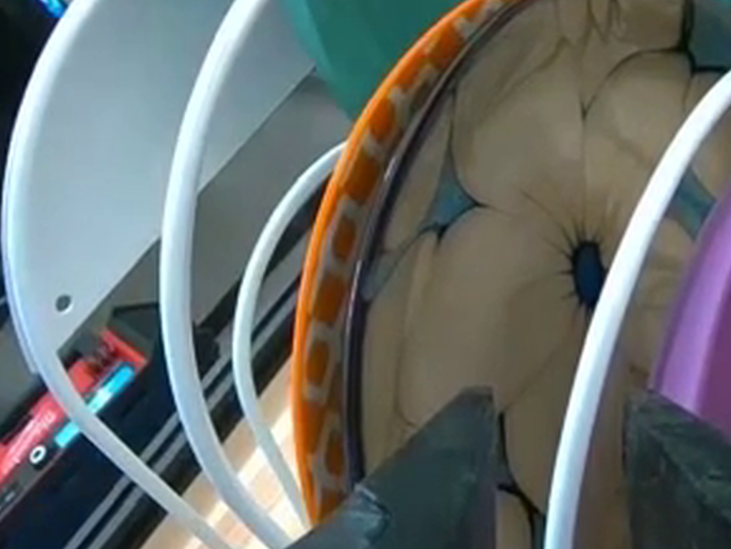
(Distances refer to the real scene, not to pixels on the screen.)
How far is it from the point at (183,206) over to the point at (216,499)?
roughly 0.278 meters
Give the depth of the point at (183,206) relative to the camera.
roughly 0.153 meters
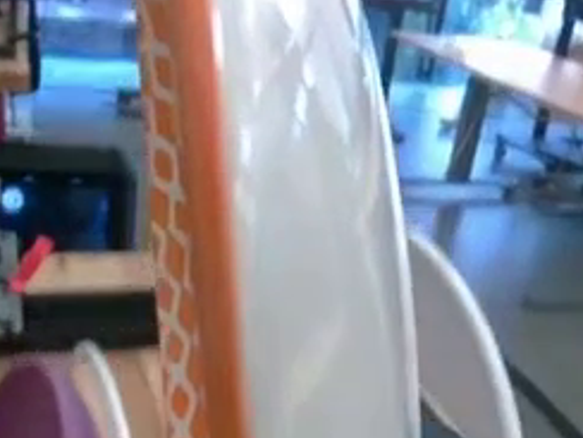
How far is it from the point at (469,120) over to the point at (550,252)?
roughly 0.795 meters
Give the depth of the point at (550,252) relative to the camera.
roughly 3.276 meters
